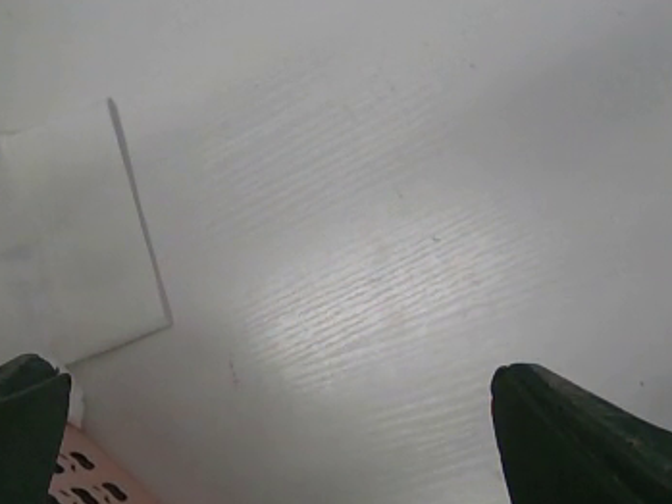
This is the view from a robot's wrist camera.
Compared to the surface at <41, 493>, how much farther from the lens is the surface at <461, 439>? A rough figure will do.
17 cm
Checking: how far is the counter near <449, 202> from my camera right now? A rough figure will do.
31 cm
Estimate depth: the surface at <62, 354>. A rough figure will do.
37 cm
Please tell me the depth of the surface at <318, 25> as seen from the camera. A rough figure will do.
34 cm
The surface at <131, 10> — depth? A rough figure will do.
38 cm
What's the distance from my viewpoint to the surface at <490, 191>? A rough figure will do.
31 cm
